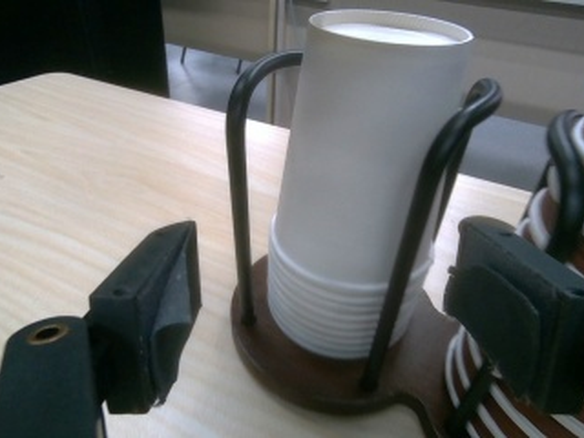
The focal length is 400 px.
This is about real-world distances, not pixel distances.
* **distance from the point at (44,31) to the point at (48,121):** 914mm
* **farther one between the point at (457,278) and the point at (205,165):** The point at (205,165)
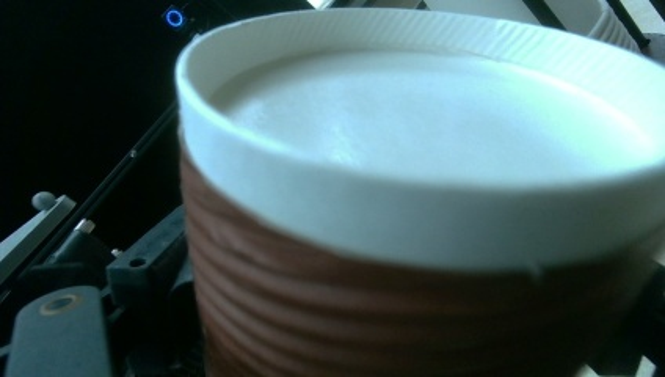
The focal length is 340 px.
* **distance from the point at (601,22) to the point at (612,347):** 187mm
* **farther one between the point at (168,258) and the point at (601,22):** The point at (601,22)
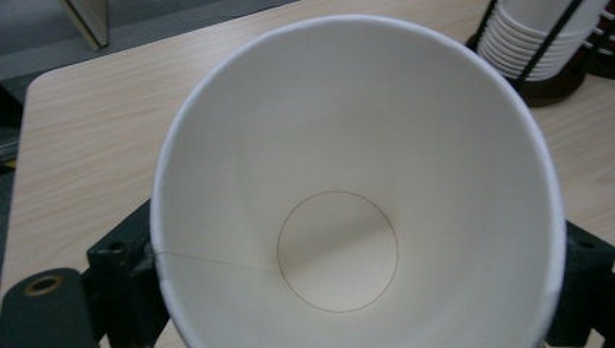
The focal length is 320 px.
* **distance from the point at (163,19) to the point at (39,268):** 1536mm
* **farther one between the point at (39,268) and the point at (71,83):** The point at (71,83)
